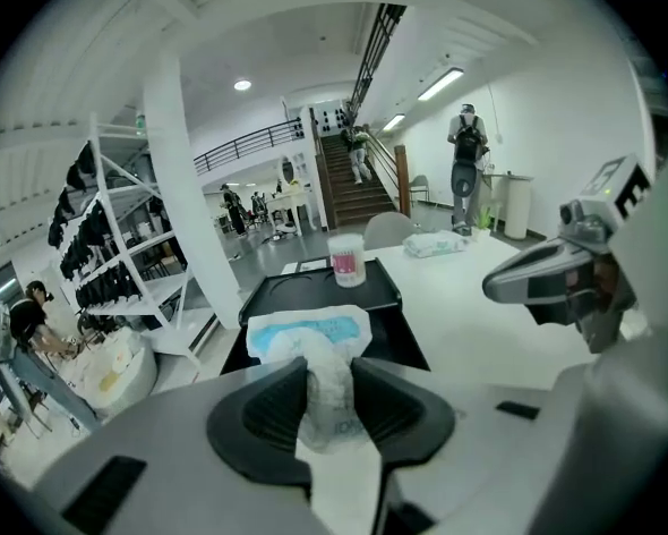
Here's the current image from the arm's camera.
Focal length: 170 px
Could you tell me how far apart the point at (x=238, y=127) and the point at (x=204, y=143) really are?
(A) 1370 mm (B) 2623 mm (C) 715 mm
A
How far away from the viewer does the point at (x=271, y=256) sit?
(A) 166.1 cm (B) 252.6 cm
B
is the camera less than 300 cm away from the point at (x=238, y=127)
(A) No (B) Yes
A
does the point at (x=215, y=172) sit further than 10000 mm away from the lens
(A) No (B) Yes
A
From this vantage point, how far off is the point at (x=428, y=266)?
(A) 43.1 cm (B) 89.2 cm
A
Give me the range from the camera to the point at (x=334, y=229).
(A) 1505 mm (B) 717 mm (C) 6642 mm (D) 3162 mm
D
